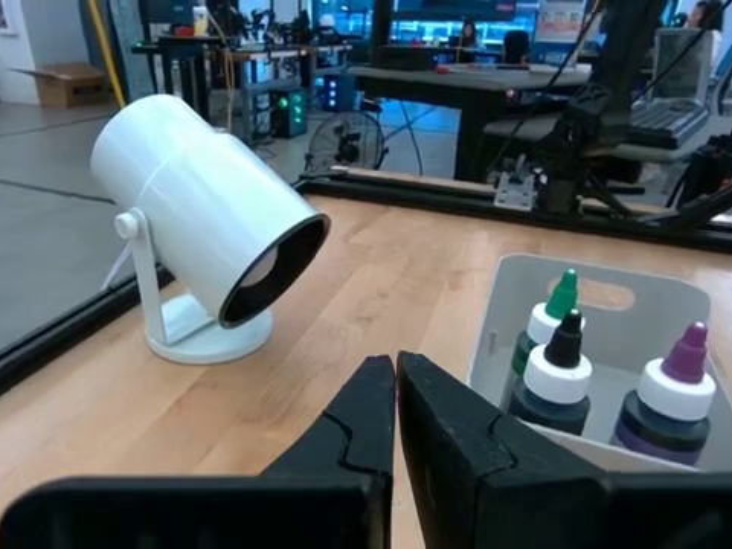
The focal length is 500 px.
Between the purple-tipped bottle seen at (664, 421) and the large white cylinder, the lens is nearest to the purple-tipped bottle.
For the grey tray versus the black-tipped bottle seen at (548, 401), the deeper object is the grey tray.
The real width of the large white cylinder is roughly 97 mm.
